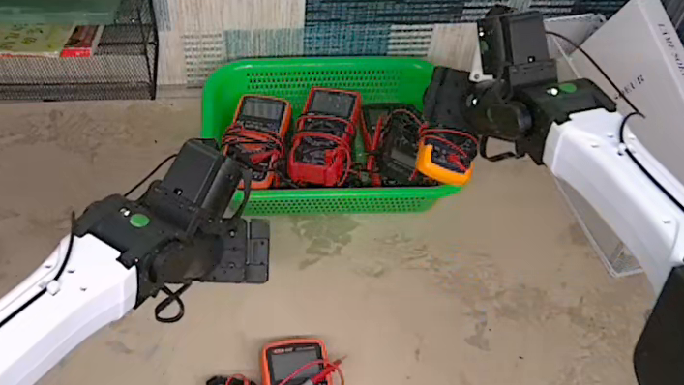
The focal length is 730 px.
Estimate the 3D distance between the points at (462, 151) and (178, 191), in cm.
41.2
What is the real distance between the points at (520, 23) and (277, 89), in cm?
50.4
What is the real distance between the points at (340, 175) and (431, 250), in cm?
16.8
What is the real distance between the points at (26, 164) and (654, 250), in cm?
89.8
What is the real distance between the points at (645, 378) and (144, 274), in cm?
39.1
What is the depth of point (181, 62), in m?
1.23
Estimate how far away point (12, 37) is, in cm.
102.2
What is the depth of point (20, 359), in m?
0.48
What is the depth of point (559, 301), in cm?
98.9
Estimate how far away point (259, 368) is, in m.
0.88
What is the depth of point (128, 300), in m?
0.56
